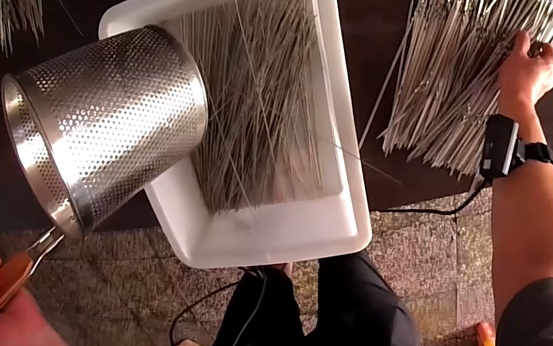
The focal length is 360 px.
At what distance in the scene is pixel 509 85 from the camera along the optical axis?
1.262 ft

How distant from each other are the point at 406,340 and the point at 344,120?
369mm

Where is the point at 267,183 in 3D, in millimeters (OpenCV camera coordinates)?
(-16, 17, 605)

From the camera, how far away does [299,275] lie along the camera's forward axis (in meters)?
1.337

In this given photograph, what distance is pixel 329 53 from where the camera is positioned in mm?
393

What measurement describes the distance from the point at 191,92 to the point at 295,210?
0.330 meters

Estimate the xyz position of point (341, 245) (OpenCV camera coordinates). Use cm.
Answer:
(9.3, 10.8, 52.1)

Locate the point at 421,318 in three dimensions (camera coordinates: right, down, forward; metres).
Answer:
(0.596, 0.657, 1.393)

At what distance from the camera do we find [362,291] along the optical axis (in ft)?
2.001

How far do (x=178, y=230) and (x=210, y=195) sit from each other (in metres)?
0.097

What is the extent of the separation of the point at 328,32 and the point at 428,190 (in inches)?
13.58

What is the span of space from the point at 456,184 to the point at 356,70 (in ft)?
0.869

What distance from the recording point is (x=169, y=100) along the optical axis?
0.301 meters

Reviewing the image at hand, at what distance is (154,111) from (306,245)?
12.86 inches

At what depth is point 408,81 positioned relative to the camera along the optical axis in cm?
50.2

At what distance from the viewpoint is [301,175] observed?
599 millimetres

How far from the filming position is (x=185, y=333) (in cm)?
158.9

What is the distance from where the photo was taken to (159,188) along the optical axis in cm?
51.4
